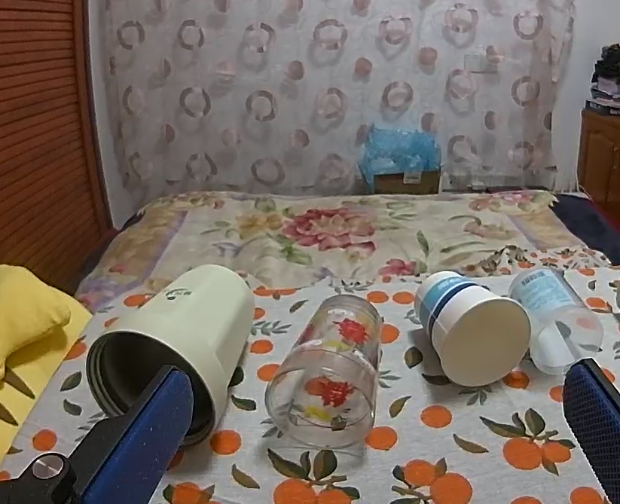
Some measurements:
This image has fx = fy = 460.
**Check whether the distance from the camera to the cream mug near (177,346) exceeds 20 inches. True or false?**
False

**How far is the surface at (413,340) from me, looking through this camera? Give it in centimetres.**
Approx. 37.1 centimetres

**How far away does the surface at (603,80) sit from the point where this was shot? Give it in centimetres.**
Approx. 184.7 centimetres

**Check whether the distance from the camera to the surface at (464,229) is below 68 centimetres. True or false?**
False

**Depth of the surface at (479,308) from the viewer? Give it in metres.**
Approx. 0.290 metres

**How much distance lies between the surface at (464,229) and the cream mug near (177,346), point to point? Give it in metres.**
Approx. 1.133 metres

